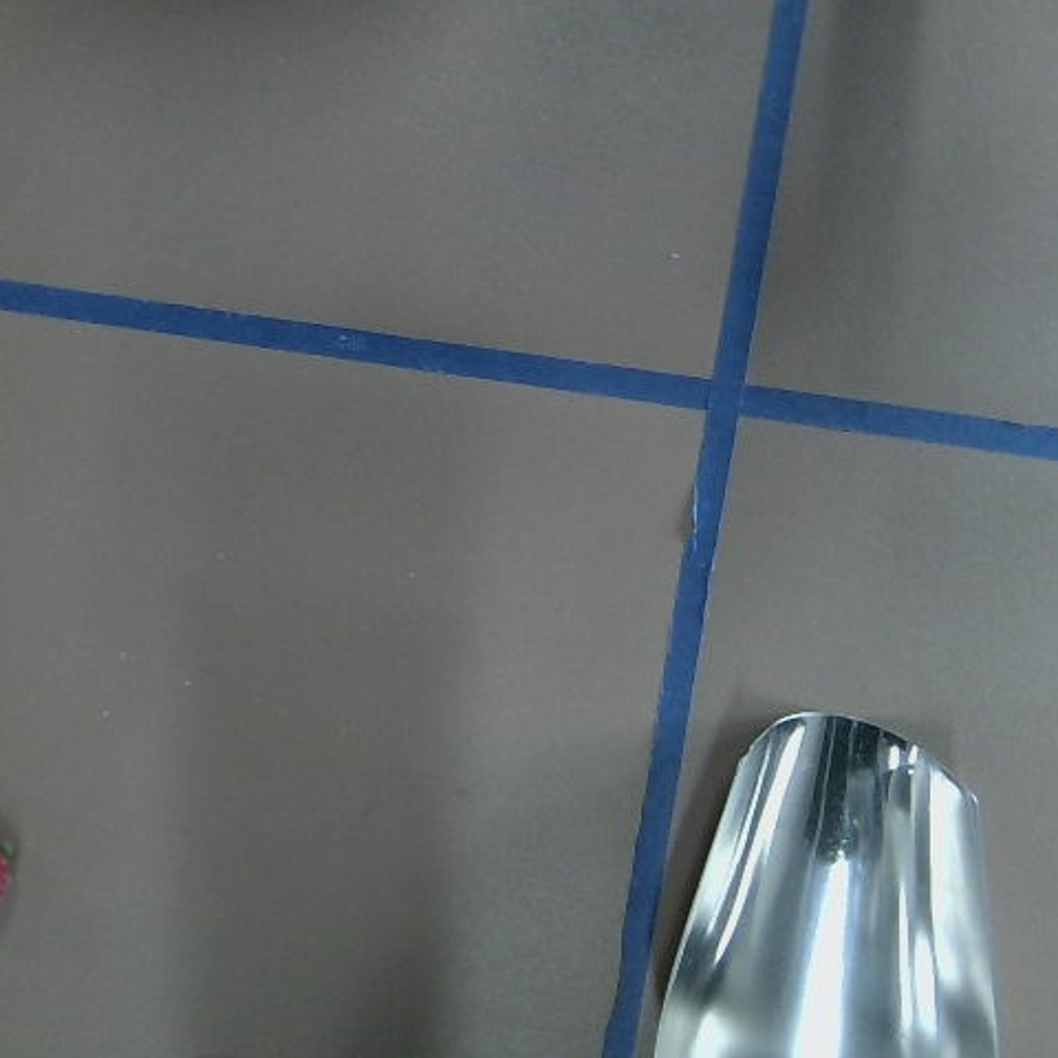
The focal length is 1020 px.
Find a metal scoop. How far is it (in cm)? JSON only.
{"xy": [836, 942], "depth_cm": 31.4}
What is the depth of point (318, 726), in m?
0.335
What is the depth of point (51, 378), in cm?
33.5
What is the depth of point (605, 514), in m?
0.327
